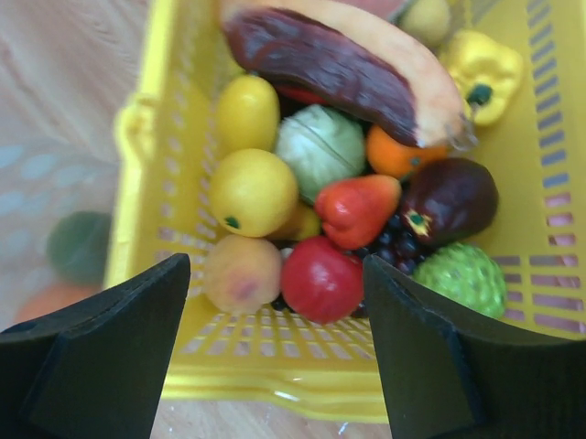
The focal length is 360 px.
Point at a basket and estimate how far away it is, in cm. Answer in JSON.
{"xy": [294, 363], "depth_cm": 20.3}
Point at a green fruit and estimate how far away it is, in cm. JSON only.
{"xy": [461, 272], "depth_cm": 28.4}
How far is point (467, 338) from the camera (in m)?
0.065
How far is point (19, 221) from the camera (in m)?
0.407
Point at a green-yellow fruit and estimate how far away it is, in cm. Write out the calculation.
Position in the image: (253, 185)
Edges: (210, 193), (298, 193)
Size in pixels = 298 − 210 = 88 px
Physical size ≈ 7.8 cm
Distance = focal length × physical size ÷ size in pixels = 360 × 7.8 ÷ 88 = 31.9 cm
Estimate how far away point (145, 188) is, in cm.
19.7
